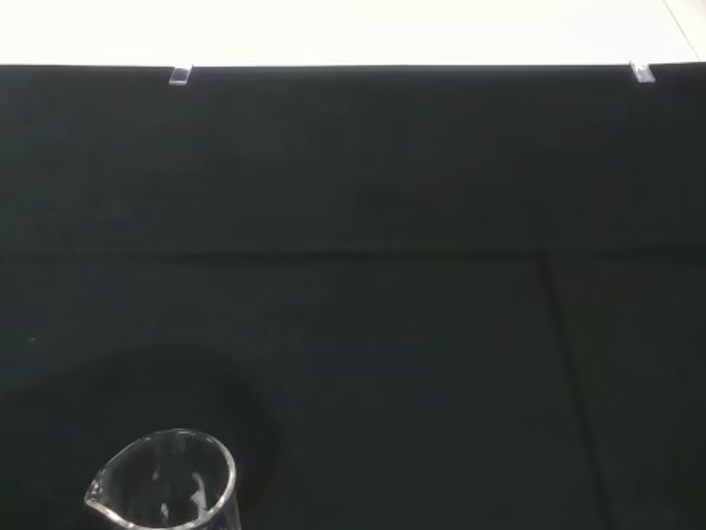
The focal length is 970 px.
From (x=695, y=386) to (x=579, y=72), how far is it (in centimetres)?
46.1

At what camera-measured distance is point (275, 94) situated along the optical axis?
100.3 centimetres

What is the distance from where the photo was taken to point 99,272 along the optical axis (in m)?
0.78

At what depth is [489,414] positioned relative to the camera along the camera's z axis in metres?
0.66

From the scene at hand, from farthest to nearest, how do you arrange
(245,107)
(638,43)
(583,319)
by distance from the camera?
1. (638,43)
2. (245,107)
3. (583,319)

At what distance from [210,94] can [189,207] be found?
19.6 centimetres

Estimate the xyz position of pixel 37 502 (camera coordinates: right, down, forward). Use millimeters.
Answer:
(-193, 146, 612)

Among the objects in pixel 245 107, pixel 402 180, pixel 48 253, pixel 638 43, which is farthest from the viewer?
pixel 638 43

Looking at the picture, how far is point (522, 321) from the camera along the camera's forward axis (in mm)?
728

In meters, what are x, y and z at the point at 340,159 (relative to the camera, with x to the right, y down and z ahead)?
(-0.012, -0.099, 0.906)

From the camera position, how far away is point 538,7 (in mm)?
2372

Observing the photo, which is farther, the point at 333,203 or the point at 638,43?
the point at 638,43

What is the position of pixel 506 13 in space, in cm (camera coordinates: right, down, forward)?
(37.0, -60.6, 233.0)

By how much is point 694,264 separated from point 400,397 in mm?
284

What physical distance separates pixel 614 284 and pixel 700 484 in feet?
0.65

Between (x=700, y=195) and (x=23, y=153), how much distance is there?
61.7 cm

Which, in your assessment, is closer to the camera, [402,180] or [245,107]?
[402,180]

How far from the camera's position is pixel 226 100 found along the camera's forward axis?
3.264 feet

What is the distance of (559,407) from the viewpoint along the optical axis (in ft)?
2.17

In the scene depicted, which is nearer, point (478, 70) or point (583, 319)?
point (583, 319)

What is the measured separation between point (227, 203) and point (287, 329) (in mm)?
174

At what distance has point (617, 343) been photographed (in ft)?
2.32

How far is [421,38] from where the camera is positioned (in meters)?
2.20
